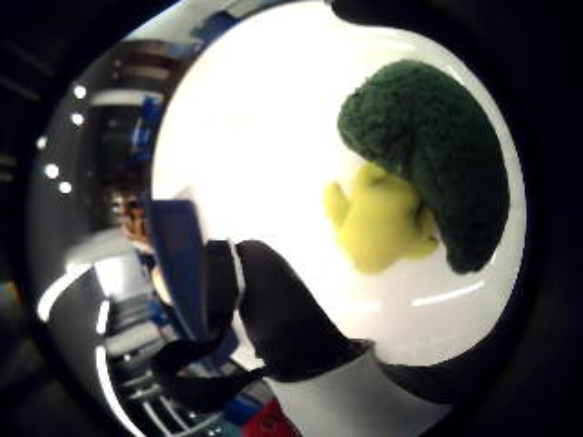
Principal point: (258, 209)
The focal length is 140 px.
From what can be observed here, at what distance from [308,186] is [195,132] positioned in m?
0.256

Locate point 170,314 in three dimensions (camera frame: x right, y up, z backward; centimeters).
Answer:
(-27.3, -32.2, -31.8)

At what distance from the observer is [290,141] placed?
14.7 centimetres

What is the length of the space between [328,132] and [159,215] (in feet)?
0.859

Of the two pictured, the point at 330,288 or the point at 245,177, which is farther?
the point at 245,177

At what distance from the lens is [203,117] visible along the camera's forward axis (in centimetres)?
24.0

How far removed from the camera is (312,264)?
0.468 ft

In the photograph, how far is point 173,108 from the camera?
1.125 feet

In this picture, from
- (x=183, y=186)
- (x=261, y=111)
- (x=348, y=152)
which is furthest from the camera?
(x=183, y=186)

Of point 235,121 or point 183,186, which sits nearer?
point 235,121

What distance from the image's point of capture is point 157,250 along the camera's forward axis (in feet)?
0.606

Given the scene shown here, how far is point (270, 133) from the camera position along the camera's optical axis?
6.29 inches

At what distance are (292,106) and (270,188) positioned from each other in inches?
4.04

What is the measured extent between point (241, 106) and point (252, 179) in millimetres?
119

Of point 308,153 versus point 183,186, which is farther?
point 183,186

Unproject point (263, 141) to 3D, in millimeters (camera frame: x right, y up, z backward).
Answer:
(5, 86, -167)

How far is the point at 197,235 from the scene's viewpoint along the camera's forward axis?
0.251 metres

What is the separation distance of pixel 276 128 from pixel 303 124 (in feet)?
0.113

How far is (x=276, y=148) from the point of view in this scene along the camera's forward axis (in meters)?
0.158

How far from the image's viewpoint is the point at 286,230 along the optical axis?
159 mm

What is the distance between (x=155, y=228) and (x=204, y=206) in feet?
0.300

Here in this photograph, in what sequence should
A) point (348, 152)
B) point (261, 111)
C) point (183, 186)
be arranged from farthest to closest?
point (183, 186) > point (261, 111) > point (348, 152)

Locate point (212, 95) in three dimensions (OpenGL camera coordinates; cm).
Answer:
(-9.4, 22.9, -22.3)
